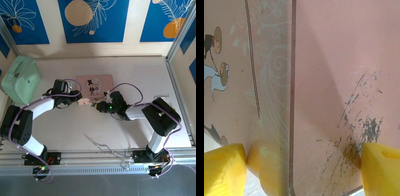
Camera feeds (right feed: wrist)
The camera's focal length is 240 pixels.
vertical offset of the pink box at pixel (347, 42) from the tool axis in the gripper frame?

4.2 centimeters up in the wrist view.

Where does the pink box at pixel (347, 42) sit, left or right, with respect to the gripper?

My answer: right.

How far ahead along the tool axis is the pink box at pixel (347, 42) from the TCP?

That'd be 1.2 centimeters.

